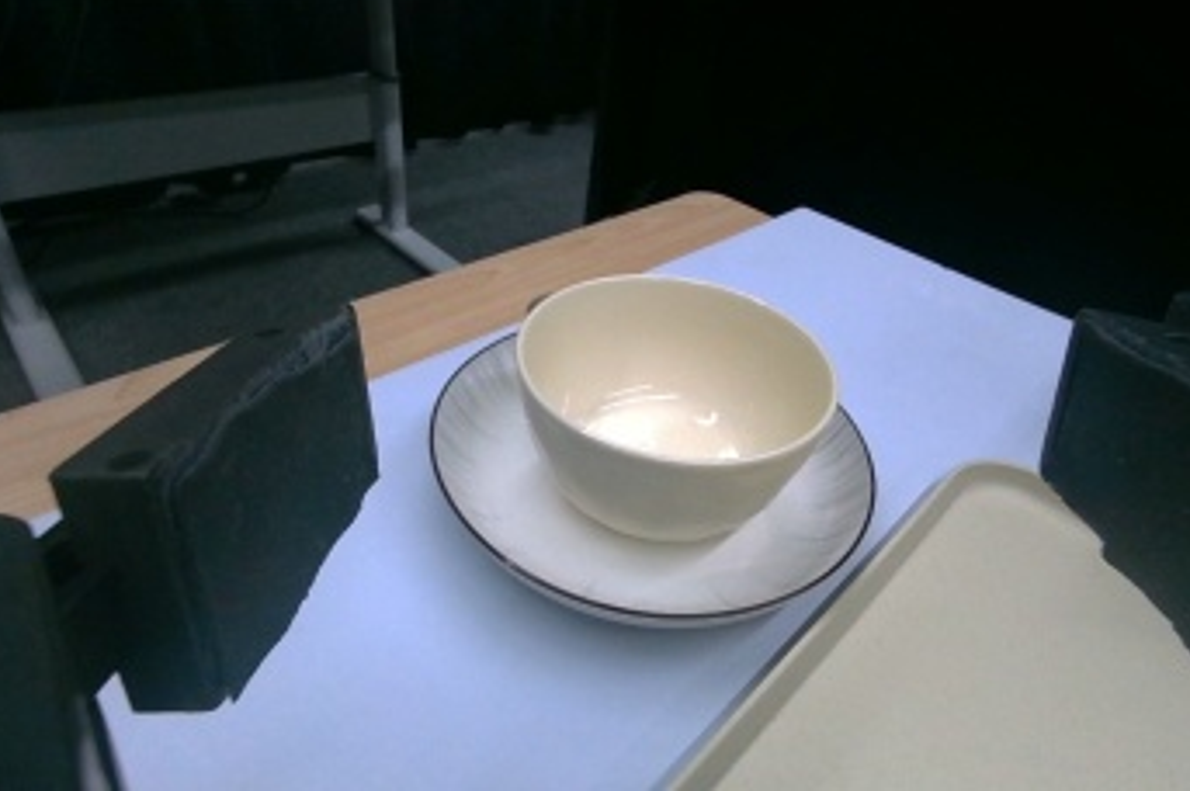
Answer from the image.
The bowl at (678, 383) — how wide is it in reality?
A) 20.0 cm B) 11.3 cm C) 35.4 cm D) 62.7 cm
B) 11.3 cm
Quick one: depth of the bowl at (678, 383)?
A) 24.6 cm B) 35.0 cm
B) 35.0 cm
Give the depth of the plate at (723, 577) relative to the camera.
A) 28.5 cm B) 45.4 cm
A) 28.5 cm
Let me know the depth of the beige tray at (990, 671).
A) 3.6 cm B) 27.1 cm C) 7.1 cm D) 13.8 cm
B) 27.1 cm
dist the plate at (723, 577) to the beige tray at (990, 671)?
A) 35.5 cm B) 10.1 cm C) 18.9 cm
B) 10.1 cm
